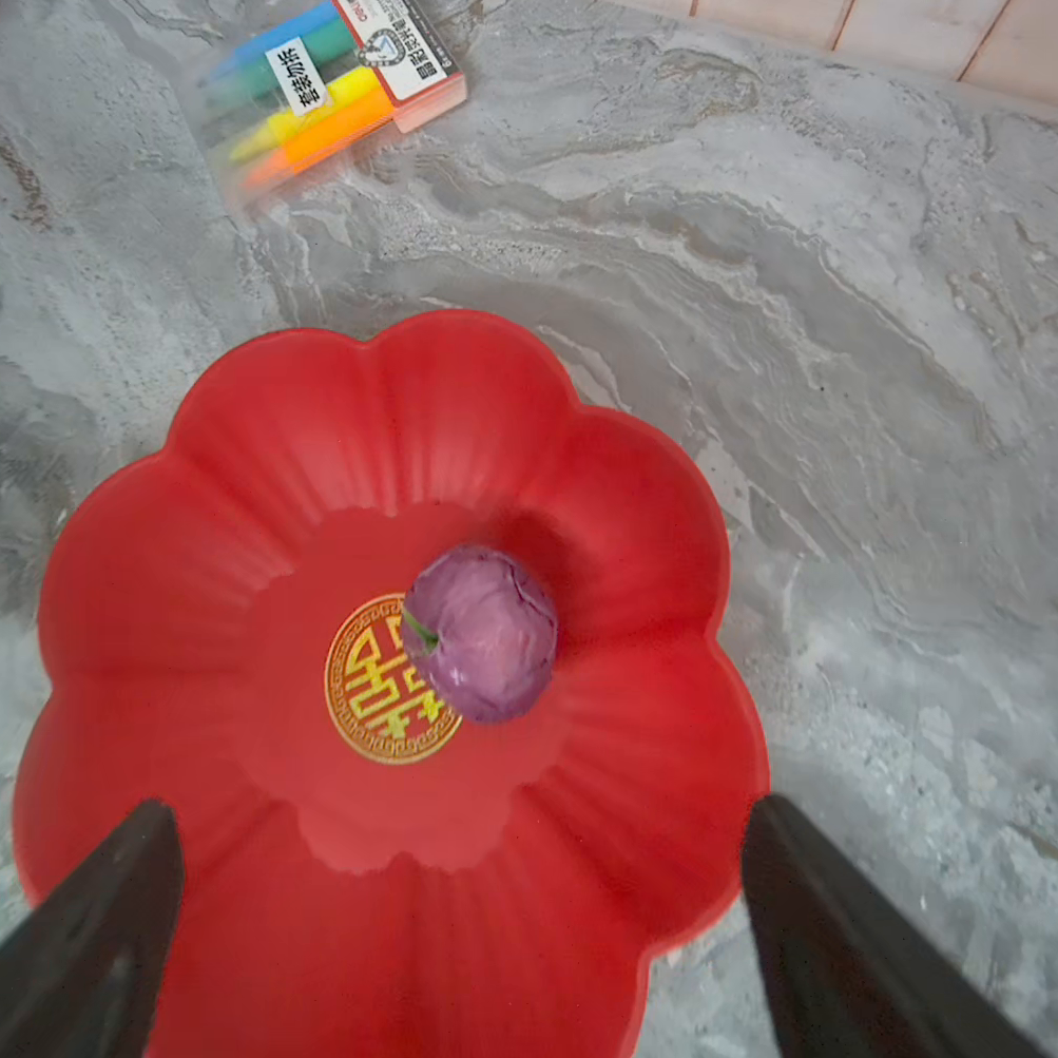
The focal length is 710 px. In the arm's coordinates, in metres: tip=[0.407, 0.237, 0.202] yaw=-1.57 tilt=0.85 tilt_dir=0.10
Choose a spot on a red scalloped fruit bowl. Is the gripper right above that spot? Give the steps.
Red scalloped fruit bowl: pixel (445, 882)
Where the gripper would land: (530, 778)
Gap right in the image: about -0.031 m
Gap up in the image: about -0.033 m
Image right, in the arm's axes = (cos(yaw), sin(yaw)) = (cos(-1.57), sin(-1.57)) = (0.001, -1.000)
Image up, in the arm's axes = (-sin(yaw), cos(yaw)) = (1.000, 0.001)
Move = gap right * image right + gap up * image up = -0.031 * (0.001, -1.000) + (-0.033) * (1.000, 0.001) = (-0.033, 0.031) m
New position = tip + move = (0.407, 0.237) + (-0.033, 0.031) = (0.374, 0.268) m
Distance to move = sqrt((-0.033)^2 + 0.031^2) = 0.045 m
Lined up (within 0.02 m)? 0.045 >= 0.02, so no
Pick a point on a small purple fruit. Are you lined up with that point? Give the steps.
Small purple fruit: pixel (480, 632)
Where the gripper would land: (530, 778)
Gap right in the image: about -0.013 m
Gap up in the image: about 0.043 m
Image right, in the arm's axes = (cos(yaw), sin(yaw)) = (cos(-1.57), sin(-1.57)) = (0.001, -1.000)
Image up, in the arm's axes = (-sin(yaw), cos(yaw)) = (1.000, 0.001)
Move = gap right * image right + gap up * image up = -0.013 * (0.001, -1.000) + 0.043 * (1.000, 0.001) = (0.043, 0.013) m
New position = tip + move = (0.407, 0.237) + (0.043, 0.013) = (0.450, 0.250) m
Distance to move = sqrt(0.043^2 + 0.013^2) = 0.045 m
Lined up (within 0.02 m)? 0.045 >= 0.02, so no
